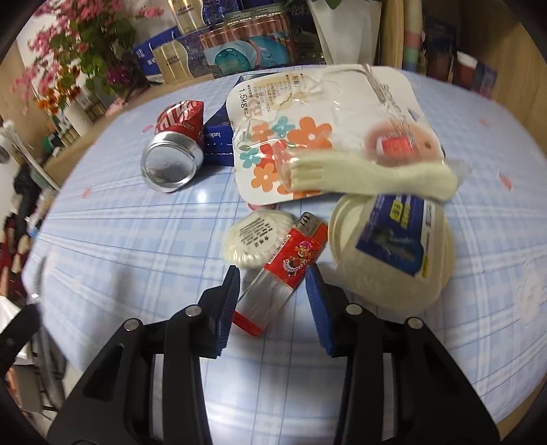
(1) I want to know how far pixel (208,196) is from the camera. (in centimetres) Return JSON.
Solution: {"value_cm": 18}
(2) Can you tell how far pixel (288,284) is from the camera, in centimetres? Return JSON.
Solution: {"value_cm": 12}
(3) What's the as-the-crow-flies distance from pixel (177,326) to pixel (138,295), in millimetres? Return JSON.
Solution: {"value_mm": 107}
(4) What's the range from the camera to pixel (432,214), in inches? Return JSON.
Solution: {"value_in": 4}
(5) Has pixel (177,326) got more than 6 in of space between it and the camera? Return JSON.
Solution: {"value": false}
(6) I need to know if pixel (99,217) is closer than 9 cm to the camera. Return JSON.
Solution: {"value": false}
